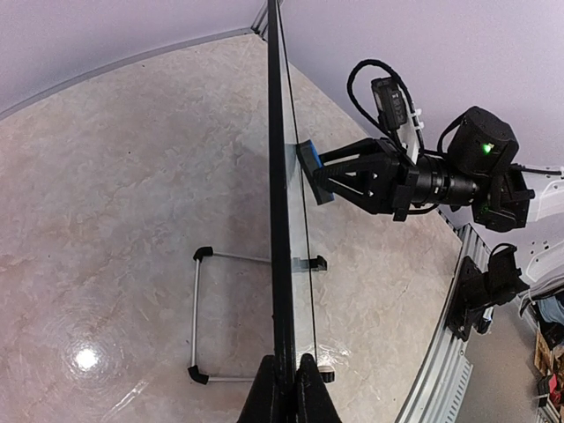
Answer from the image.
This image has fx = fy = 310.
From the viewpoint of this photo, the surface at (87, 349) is 25.2 centimeters away.
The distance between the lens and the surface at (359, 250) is 47.7 centimeters.
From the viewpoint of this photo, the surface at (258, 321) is 35.3 centimeters away.
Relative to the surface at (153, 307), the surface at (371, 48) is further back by 29.7 centimeters.
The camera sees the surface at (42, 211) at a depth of 28.9 centimeters.
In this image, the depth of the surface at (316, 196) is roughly 33.9 centimeters.
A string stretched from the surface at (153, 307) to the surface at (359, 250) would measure 31.2 centimeters.
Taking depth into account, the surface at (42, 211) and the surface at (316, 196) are 32.2 centimeters apart.
